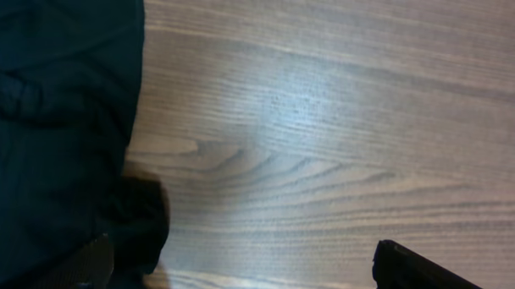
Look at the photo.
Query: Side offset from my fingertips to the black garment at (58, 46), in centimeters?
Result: Looks like 14.1 cm left.
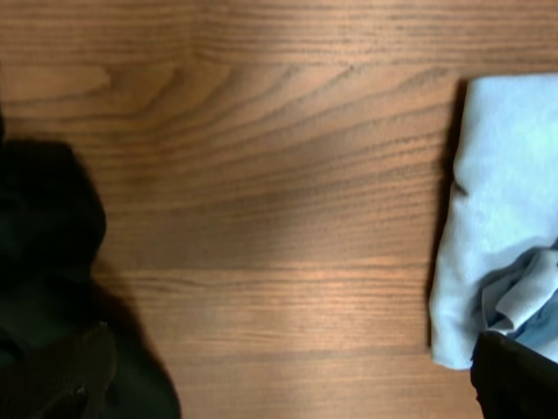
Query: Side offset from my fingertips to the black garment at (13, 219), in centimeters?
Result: Looks like 14.7 cm left.
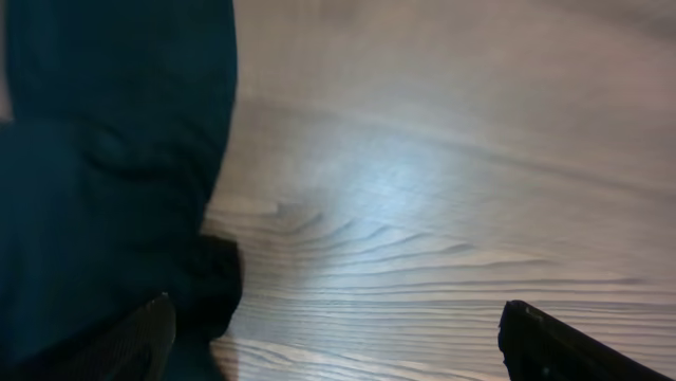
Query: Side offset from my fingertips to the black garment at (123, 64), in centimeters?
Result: Looks like 17.3 cm left.
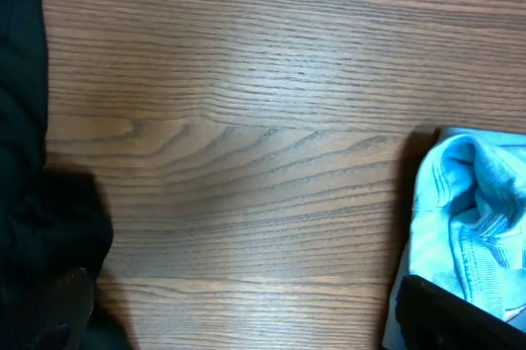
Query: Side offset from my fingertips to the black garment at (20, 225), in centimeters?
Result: Looks like 14.3 cm left.
